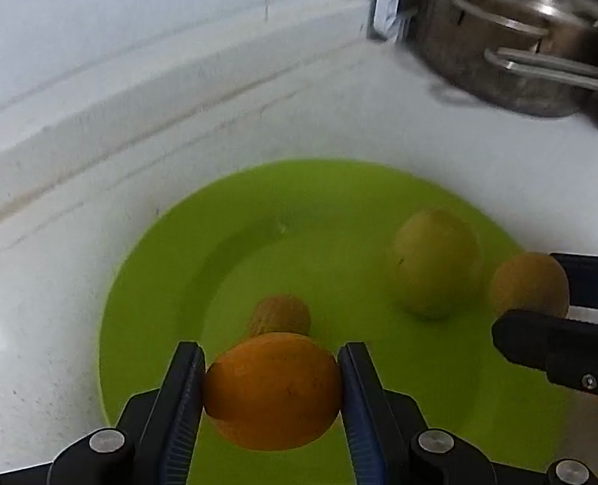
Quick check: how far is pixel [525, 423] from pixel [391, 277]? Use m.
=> Somewhere around 0.095 metres.
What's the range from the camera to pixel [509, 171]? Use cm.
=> About 32.0 centimetres from the camera.
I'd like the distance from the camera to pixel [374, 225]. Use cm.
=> 26.1 centimetres or so.
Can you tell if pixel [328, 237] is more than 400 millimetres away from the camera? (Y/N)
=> N
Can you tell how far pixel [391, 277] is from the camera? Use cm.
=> Roughly 21.6 centimetres.
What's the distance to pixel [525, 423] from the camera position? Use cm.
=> About 18.0 centimetres from the camera.
